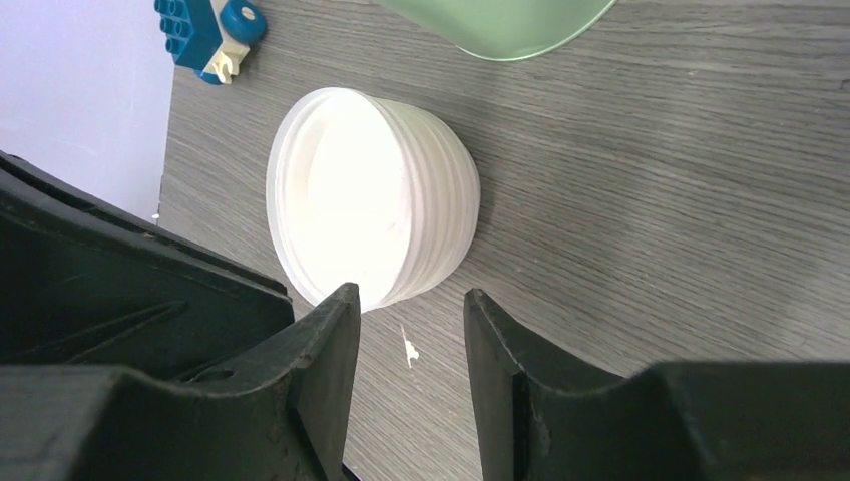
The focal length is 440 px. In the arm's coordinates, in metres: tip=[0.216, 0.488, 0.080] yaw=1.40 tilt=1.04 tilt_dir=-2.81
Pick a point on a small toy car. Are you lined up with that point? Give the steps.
Small toy car: pixel (214, 29)
Going straight down, the gripper lands at: (499, 283)
Error right in the image ≈ -0.181 m
Error up in the image ≈ 0.155 m
Image right, in the arm's axes = (cos(yaw), sin(yaw)) = (cos(1.40), sin(1.40)) = (0.170, 0.985)
Image up, in the arm's axes = (-sin(yaw), cos(yaw)) = (-0.985, 0.170)
Move = error right × image right + error up × image up = -0.181 × (0.170, 0.985) + 0.155 × (-0.985, 0.170) = (-0.183, -0.152) m
Target = tip + move = (0.216, 0.488) + (-0.183, -0.152) = (0.033, 0.336) m
Distance to move = √((-0.183)² + (-0.152)²) = 0.238 m
Lined up (within 0.02 m)? 0.238 ≥ 0.02, so no
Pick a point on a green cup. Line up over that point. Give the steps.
Green cup: pixel (505, 30)
Going straight down, the gripper lands at: (499, 283)
Error right in the image ≈ 0.020 m
Error up in the image ≈ 0.098 m
Image right, in the arm's axes = (cos(yaw), sin(yaw)) = (cos(1.40), sin(1.40)) = (0.170, 0.985)
Image up, in the arm's axes = (-sin(yaw), cos(yaw)) = (-0.985, 0.170)
Move = error right × image right + error up × image up = 0.020 × (0.170, 0.985) + 0.098 × (-0.985, 0.170) = (-0.093, 0.036) m
Target = tip + move = (0.216, 0.488) + (-0.093, 0.036) = (0.123, 0.524) m
Distance to move = √((-0.093)² + 0.036²) = 0.100 m
Lined up to begin with (within 0.02 m)? 0.100 ≥ 0.02, so no
